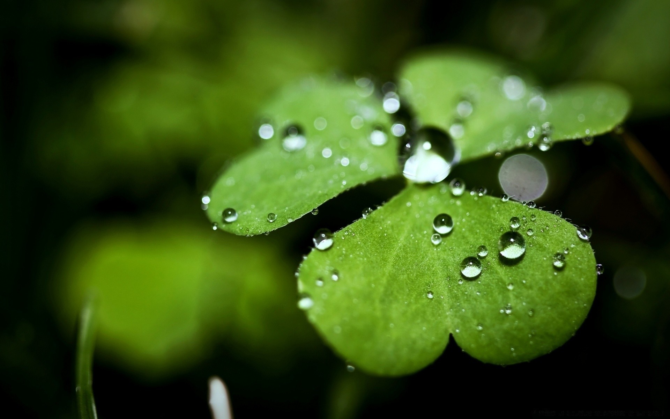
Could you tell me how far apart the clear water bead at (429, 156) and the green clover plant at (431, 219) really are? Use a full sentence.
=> Measured point to point, the clear water bead at (429, 156) and the green clover plant at (431, 219) are 0.5 cm apart.
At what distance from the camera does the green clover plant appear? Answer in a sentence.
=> The camera's distance to the green clover plant comes out to 2.8 cm.
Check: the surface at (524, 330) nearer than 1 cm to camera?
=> no
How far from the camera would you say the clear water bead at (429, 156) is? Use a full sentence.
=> From the lens, the clear water bead at (429, 156) is about 3.1 cm away.
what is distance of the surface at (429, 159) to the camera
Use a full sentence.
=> The distance from the camera to the surface at (429, 159) is 3.0 cm.
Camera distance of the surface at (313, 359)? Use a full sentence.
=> The distance between the lens and the surface at (313, 359) is 4.0 cm.
